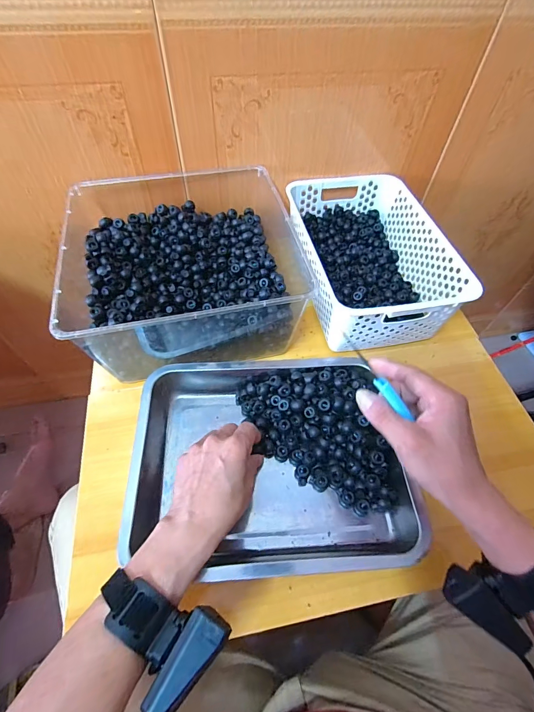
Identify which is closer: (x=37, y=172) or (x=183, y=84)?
(x=183, y=84)

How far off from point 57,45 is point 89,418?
0.451 m

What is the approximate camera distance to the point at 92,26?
395 mm

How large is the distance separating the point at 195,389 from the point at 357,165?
1.523ft

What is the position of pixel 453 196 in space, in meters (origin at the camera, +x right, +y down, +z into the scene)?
(0.361, -0.309, 0.664)

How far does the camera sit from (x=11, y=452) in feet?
3.053

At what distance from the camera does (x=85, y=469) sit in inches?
16.22

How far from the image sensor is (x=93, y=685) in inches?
8.94

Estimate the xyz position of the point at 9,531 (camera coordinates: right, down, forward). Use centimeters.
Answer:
(-52.2, 35.6, 69.4)

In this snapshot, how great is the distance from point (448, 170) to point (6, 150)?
0.712m

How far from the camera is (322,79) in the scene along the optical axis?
47.2cm

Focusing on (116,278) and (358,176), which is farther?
(358,176)

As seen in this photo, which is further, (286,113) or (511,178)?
(511,178)

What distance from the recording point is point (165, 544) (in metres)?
0.294

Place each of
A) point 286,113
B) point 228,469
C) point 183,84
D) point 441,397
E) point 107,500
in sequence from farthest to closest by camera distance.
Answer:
point 286,113, point 183,84, point 107,500, point 228,469, point 441,397

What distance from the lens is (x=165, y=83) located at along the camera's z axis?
1.462 feet

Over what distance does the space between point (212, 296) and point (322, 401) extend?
246 mm

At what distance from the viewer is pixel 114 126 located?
0.475m

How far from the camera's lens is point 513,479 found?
0.482m

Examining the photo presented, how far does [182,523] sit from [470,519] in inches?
9.56

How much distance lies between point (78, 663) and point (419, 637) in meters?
0.383

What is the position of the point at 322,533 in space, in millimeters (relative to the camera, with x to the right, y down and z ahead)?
(63, 201, 386)

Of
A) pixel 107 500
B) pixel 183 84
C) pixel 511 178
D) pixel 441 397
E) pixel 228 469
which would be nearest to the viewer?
pixel 441 397
